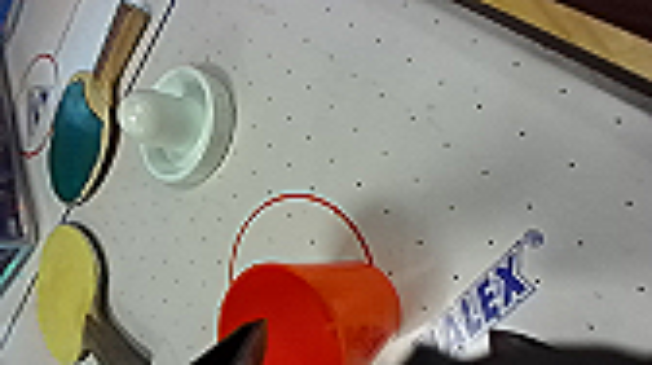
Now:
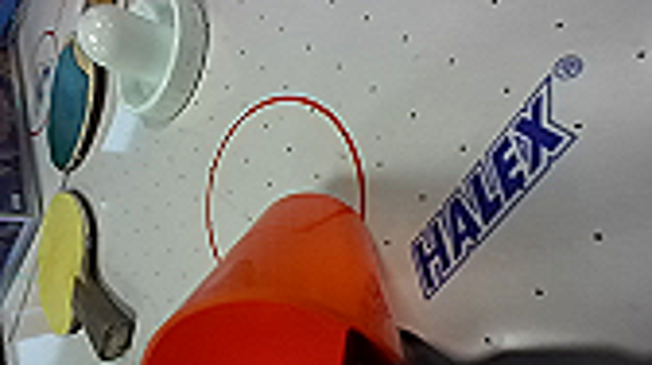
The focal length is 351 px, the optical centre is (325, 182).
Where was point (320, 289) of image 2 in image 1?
out of view
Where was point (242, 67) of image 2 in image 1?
[269, 159]
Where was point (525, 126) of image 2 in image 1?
[501, 271]
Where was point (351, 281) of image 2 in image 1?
out of view
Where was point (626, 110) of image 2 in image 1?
[569, 279]
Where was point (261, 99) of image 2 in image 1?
[287, 191]
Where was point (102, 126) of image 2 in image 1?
[114, 168]
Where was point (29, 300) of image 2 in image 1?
[21, 321]
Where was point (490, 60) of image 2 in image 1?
[480, 216]
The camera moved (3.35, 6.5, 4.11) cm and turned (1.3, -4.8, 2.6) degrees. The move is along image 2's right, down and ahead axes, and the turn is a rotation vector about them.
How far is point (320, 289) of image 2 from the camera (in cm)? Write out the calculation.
Same point in image 1: out of view, so can't triangulate
Estimated depth: about 8.7 cm
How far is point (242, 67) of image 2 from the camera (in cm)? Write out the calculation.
Same point in image 1: (269, 159)
Lens distortion: small
Without the rotation = (269, 159) rotated by (-1.3, 4.8, -2.6) degrees = (298, 169)
Disparity in y = 169 - 67 = 102 px
Pixels from centre = 169 - 182 = -13 px
Depth = (focal length * move down - pixels from centre * move ahead) / disparity = (351 * 6.5 - (-13) * 4.11) / 102 = (2281.5 - (-53.43)) / 102 = 2334.93 / 102 = 22.9 cm
